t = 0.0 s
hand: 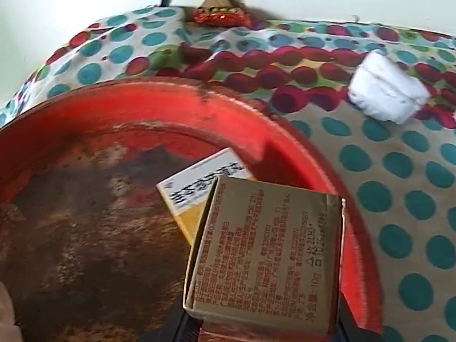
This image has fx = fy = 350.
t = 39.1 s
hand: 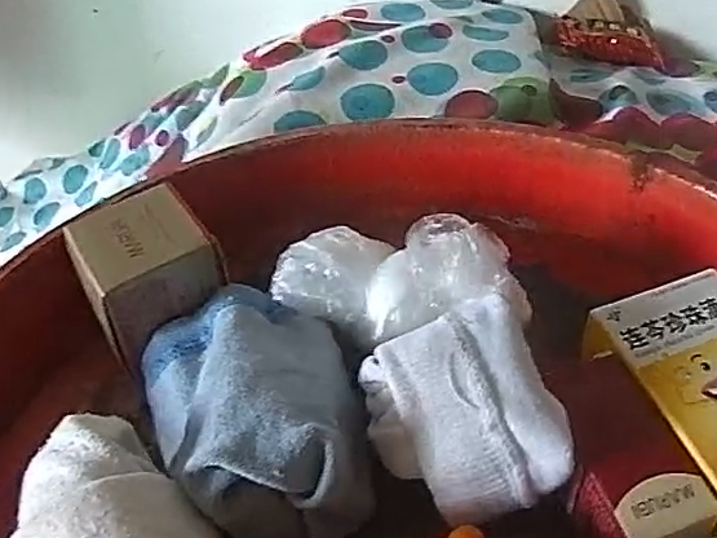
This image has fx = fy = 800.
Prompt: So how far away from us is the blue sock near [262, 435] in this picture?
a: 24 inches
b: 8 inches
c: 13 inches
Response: b: 8 inches

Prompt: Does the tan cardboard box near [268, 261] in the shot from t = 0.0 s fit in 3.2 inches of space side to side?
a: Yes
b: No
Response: a: Yes

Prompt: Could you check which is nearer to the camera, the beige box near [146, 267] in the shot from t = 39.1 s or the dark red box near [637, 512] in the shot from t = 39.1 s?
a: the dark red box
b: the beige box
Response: a: the dark red box

